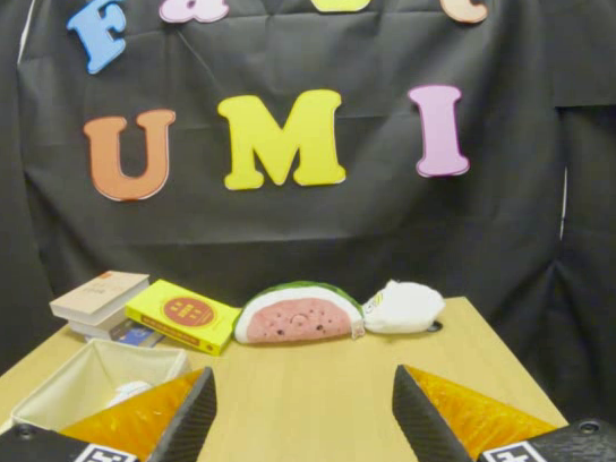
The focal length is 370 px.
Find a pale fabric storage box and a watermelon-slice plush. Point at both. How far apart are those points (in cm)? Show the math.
Pale fabric storage box: pixel (107, 364), depth: about 53.4 cm
Watermelon-slice plush: pixel (304, 310), depth: about 79.5 cm
Offset across the image: about 36.1 cm
Depth offset = 79.5 - 53.4 = 26.1 cm
Straight-line distance = sqrt(offset across the image^2 + depth offset^2) = sqrt(36.1^2 + 26.1^2) = 44.5 cm
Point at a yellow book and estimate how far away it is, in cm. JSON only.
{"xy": [168, 307], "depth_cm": 81.1}
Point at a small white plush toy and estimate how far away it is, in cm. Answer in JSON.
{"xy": [404, 307], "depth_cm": 78.0}
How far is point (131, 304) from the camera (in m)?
0.78
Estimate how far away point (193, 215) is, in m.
1.09
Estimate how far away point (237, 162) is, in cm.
107.5
